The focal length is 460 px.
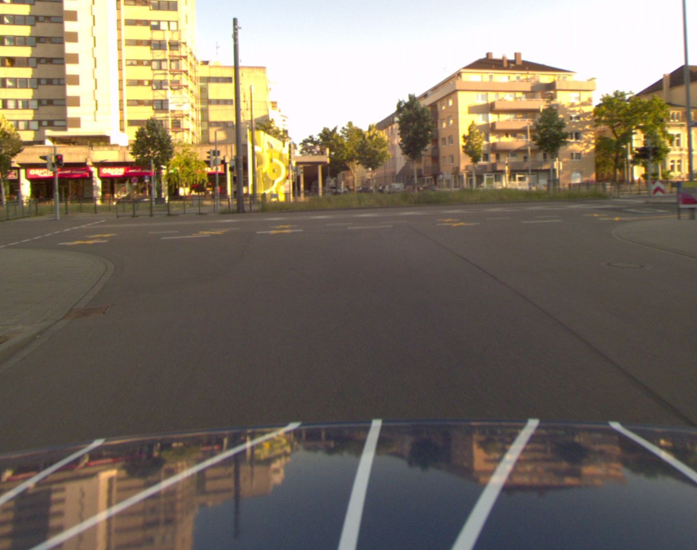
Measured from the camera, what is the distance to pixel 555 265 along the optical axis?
8615mm

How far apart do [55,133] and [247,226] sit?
51296 mm

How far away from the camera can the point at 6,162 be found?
33658 mm

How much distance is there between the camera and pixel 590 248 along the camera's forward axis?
1034cm

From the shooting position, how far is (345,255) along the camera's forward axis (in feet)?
34.9

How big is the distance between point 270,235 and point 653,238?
1066cm

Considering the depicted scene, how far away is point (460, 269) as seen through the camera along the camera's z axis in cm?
840

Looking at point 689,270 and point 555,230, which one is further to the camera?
point 555,230

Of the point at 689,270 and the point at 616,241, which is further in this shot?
the point at 616,241

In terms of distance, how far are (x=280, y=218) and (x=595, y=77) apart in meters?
58.4

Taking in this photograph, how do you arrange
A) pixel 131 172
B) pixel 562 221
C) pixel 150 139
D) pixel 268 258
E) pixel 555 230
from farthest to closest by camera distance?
pixel 131 172, pixel 150 139, pixel 562 221, pixel 555 230, pixel 268 258

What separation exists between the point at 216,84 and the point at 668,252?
72.5m

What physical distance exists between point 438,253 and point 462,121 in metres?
54.5

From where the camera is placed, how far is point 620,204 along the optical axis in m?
22.3

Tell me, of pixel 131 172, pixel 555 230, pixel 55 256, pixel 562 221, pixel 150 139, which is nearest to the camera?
pixel 55 256

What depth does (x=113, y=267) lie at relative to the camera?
10688 mm

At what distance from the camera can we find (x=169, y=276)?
9309 mm

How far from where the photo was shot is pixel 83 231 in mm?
18679

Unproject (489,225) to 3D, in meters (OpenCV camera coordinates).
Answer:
(4.93, -1.73, 15.69)

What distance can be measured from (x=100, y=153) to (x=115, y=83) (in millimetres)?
15667

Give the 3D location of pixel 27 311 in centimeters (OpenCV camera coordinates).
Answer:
(-456, 46, 717)

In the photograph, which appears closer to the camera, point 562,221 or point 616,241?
point 616,241

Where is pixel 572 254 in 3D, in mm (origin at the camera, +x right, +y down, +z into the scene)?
(4853, -444, 9764)
